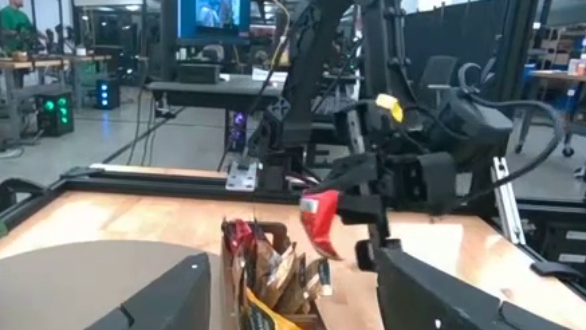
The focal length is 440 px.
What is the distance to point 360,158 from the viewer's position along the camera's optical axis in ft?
1.506

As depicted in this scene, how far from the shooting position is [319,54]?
2.163ft

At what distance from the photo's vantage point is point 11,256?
0.492 m

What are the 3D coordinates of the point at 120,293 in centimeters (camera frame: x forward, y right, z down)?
(44.0, -18.4, 13.6)

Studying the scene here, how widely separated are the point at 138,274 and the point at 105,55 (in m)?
4.679

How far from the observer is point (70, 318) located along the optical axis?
391mm

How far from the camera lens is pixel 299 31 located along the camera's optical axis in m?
0.653

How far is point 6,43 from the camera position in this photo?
406.5cm

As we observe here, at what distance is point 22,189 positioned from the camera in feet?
2.139

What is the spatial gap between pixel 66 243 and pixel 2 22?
4.612m

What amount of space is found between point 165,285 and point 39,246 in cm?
54.3

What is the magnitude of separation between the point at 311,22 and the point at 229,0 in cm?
86.2

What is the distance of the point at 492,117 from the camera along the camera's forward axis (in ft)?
1.559

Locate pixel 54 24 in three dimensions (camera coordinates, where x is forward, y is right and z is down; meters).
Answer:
(4.382, -2.504, -1.473)

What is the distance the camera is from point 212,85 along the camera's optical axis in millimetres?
1289

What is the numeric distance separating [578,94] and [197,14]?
3857 millimetres

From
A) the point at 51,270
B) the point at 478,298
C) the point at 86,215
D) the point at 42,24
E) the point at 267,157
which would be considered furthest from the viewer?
the point at 42,24

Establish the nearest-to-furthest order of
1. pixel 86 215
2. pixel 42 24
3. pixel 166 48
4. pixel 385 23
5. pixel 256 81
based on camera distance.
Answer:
pixel 385 23 → pixel 86 215 → pixel 166 48 → pixel 256 81 → pixel 42 24

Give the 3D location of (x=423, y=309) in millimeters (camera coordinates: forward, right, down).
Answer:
(83, 24, 27)

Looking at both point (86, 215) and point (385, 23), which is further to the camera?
point (86, 215)

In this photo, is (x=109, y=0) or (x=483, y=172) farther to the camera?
(x=109, y=0)

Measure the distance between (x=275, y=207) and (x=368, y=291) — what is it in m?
0.278

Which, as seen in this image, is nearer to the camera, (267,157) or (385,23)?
(385,23)
